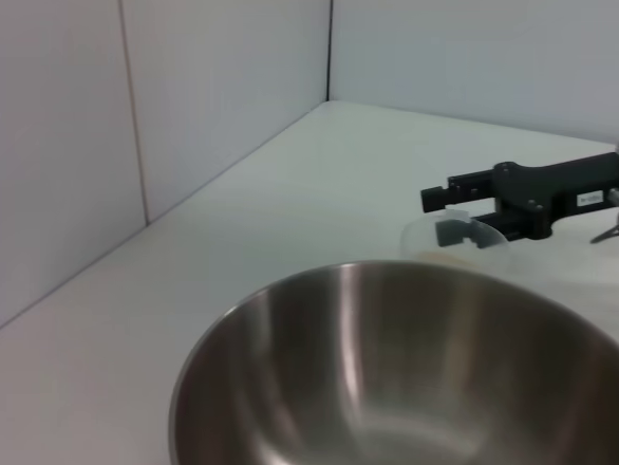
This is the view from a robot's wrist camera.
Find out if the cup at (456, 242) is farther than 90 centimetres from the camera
no
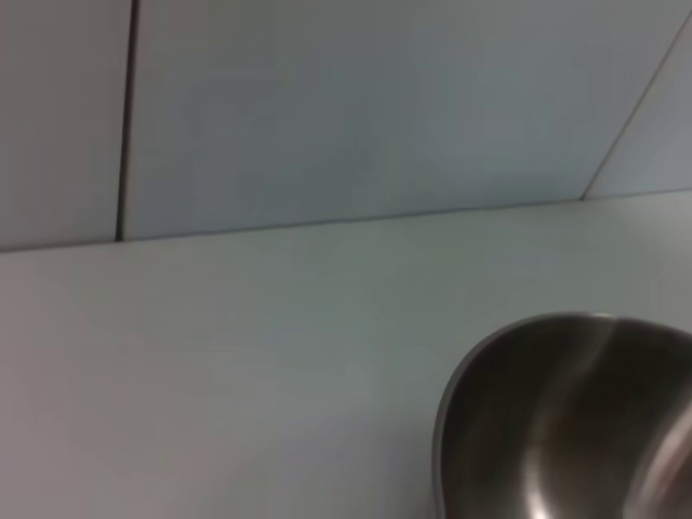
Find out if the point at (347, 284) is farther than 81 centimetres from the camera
no
